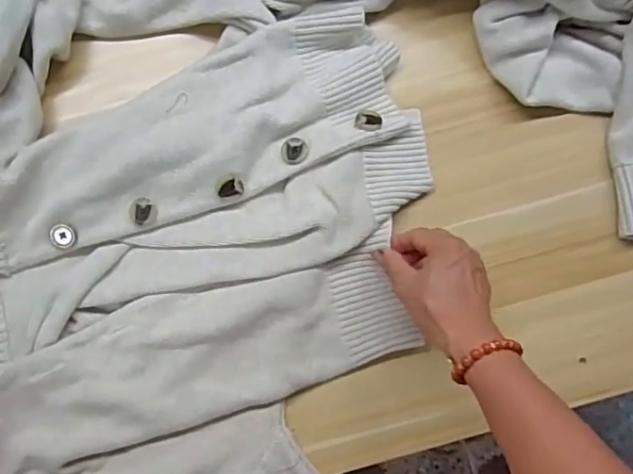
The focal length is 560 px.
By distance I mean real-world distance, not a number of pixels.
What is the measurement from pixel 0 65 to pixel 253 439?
0.429m

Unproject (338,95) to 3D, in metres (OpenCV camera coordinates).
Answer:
(0.020, -0.141, 0.555)

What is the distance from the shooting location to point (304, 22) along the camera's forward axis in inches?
21.68

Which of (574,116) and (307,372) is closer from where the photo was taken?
(307,372)

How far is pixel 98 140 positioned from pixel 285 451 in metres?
0.340

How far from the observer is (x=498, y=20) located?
0.569 meters

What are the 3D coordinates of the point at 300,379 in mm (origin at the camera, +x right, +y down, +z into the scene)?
(-18, 134, 539)

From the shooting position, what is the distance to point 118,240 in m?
0.522

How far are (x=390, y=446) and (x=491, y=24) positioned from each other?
427 millimetres

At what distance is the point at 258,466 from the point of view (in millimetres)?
527

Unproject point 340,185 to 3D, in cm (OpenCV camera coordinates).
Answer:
(2.1, -5.1, 55.1)

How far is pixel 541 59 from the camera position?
1.901 ft

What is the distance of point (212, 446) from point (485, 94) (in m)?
0.445

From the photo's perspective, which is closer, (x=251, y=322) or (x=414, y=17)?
(x=251, y=322)

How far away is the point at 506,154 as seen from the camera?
1.990ft

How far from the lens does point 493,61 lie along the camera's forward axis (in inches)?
23.04

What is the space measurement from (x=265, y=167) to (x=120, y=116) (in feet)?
0.486

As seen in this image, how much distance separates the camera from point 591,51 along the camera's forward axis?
1.909 ft

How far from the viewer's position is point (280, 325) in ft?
1.765

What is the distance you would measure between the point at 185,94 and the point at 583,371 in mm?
468
